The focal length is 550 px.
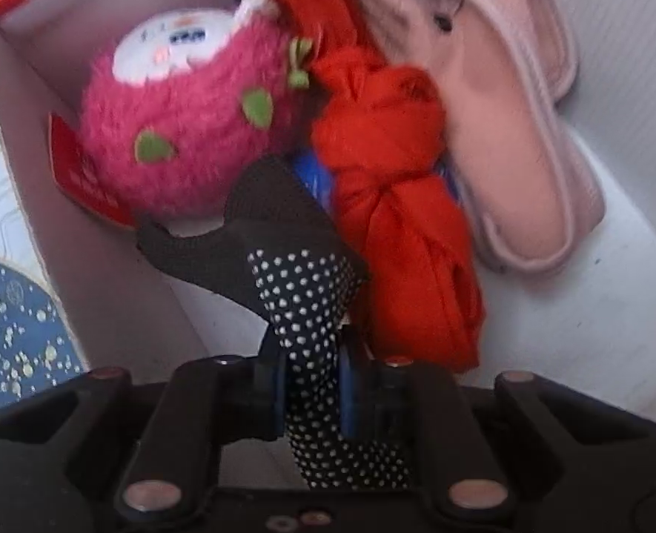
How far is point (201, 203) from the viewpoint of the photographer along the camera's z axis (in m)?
0.20

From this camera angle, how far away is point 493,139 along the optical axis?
188mm

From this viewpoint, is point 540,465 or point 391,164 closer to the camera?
point 540,465

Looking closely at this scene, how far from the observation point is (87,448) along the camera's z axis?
0.07 m

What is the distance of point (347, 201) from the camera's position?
0.17 metres

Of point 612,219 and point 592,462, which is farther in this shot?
point 612,219

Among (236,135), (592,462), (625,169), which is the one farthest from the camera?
(625,169)

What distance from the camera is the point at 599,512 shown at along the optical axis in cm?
5.6

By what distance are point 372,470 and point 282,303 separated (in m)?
0.05

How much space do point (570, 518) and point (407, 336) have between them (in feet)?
0.36

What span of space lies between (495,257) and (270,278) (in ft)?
0.37

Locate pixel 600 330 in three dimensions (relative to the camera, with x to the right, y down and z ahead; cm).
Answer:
(11.5, 2.9, 21.5)

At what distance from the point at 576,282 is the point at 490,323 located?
43 millimetres

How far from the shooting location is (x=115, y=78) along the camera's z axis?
0.603 ft

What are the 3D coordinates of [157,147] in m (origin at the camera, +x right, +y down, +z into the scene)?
(-0.056, -0.038, 0.172)

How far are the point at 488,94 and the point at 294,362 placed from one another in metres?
0.12

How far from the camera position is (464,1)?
0.597 ft

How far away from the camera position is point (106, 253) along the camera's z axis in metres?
0.18

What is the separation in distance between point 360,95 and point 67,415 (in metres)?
0.14

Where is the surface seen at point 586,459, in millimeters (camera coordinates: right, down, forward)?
(35, 27, 67)

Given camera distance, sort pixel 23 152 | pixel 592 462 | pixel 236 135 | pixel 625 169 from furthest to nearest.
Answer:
pixel 625 169 > pixel 236 135 > pixel 23 152 > pixel 592 462

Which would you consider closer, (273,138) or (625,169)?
(273,138)

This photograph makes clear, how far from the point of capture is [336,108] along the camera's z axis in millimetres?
186
